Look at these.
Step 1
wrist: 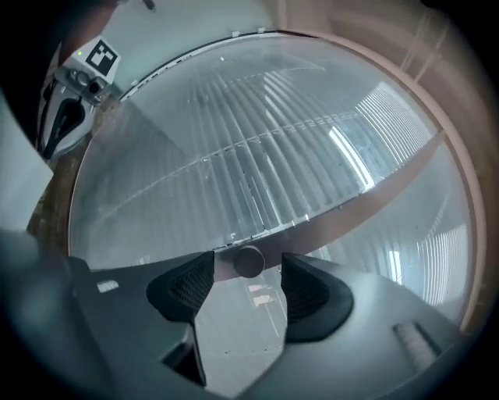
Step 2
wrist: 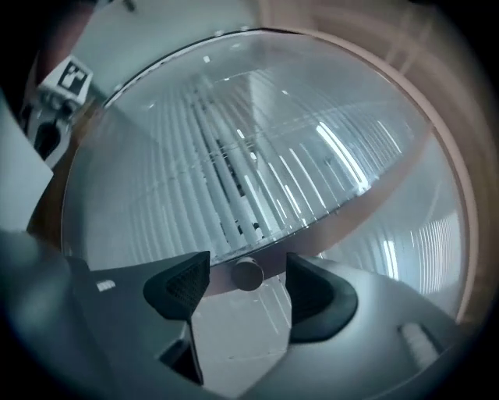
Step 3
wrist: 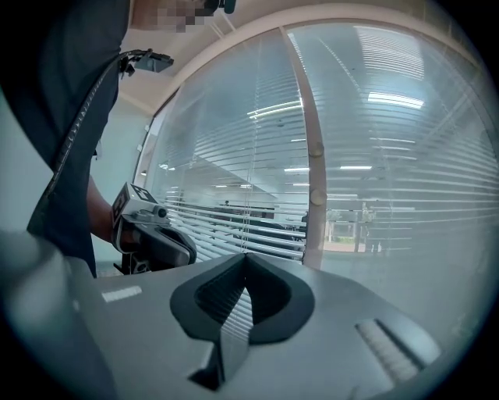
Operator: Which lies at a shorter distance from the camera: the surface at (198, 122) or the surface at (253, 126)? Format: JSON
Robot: {"value": "surface at (253, 126)"}
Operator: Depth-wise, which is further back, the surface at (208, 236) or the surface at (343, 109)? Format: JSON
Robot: {"value": "surface at (208, 236)"}
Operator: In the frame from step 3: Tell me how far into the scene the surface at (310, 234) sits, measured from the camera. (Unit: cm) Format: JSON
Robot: {"value_cm": 20.3}
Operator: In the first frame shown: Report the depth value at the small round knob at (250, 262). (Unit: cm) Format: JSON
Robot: {"value_cm": 10.6}
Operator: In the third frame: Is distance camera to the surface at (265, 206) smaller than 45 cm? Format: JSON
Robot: {"value": true}
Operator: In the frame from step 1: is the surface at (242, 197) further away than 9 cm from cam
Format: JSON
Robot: {"value": true}
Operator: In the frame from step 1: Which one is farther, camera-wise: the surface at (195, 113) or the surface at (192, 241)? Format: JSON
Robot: {"value": "surface at (195, 113)"}
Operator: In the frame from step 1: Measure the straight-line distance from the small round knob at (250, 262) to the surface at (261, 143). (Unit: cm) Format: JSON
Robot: {"value_cm": 16.7}
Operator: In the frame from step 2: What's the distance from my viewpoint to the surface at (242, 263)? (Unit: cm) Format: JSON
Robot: {"value_cm": 10.2}
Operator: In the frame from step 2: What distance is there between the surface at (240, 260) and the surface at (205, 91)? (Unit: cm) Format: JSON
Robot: {"value_cm": 37.8}
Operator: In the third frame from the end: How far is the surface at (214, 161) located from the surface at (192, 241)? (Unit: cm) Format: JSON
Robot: {"value_cm": 12.4}
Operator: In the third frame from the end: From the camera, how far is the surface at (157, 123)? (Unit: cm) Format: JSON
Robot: {"value_cm": 25.3}
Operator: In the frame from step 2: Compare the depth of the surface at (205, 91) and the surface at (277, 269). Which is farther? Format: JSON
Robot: {"value": "surface at (205, 91)"}
